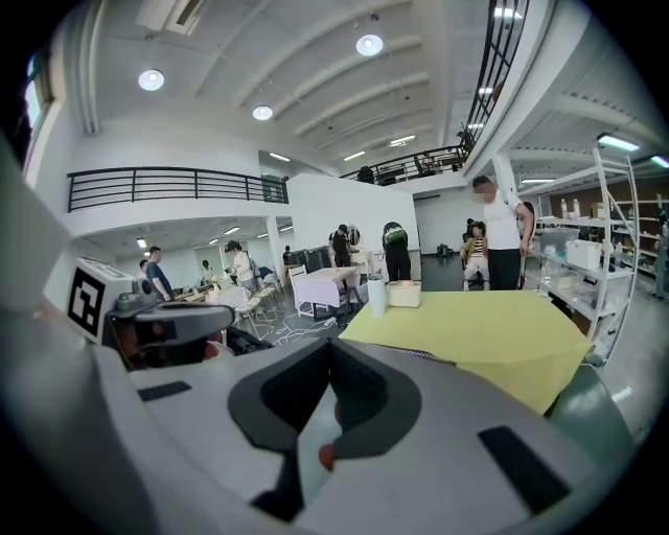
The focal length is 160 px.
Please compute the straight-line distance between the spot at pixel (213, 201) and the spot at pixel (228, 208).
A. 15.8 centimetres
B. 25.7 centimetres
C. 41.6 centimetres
C
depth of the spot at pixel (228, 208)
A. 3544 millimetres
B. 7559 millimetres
A
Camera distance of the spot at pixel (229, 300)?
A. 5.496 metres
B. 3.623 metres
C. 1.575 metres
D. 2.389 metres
D
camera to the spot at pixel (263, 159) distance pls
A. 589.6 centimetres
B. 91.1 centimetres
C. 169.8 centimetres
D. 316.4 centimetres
A
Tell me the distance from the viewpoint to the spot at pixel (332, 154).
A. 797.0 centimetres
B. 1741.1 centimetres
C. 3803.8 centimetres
A
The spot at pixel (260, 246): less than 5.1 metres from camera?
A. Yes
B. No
B
